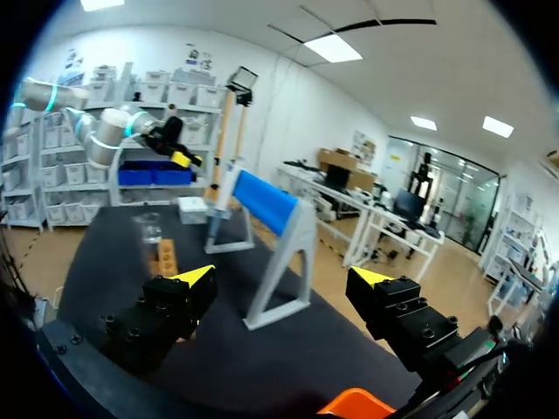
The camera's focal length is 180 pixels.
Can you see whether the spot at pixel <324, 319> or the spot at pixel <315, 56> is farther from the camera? The spot at pixel <315, 56>.
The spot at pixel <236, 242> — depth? About 2.0 feet.
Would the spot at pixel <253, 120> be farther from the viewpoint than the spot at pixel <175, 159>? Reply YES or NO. YES.
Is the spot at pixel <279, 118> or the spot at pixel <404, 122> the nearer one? The spot at pixel <279, 118>.
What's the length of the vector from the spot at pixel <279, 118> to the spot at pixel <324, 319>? About 9.4 feet.
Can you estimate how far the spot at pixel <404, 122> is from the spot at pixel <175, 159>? About 17.3 feet.
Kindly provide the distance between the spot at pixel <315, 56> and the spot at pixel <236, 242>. About 9.5 feet.
